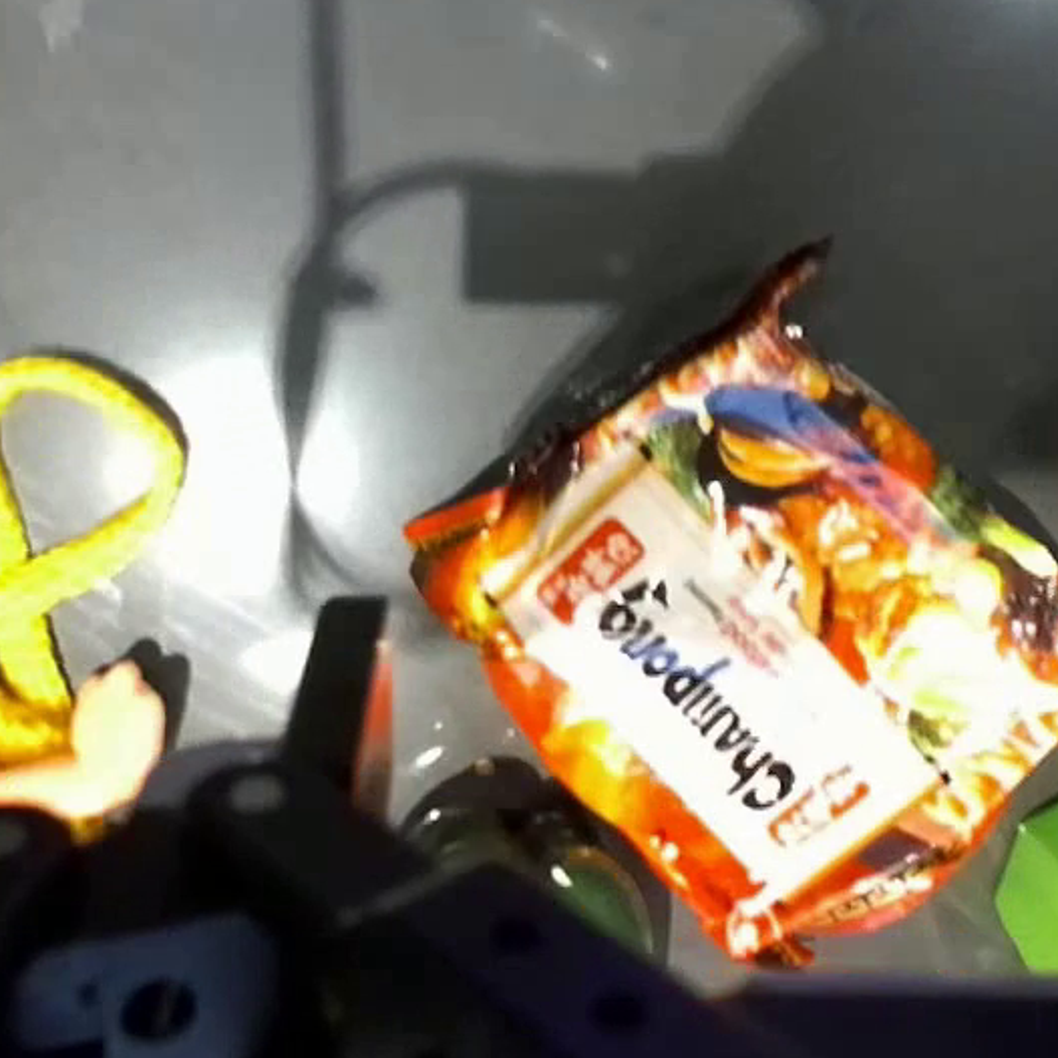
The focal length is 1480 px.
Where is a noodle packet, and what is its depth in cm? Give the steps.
Location: (793, 650)
Endpoints: (604, 401), (956, 864)
Size in the image = √((956 − 604)² + (864 − 401)²) = 582 px
Actual size ≈ 15.6 cm
Depth = focal length × actual size ÷ size in the image = 1480 × 15.6 ÷ 582 = 39.7 cm
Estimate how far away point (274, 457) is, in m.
0.400
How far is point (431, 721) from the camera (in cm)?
41.5
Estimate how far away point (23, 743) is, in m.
0.389
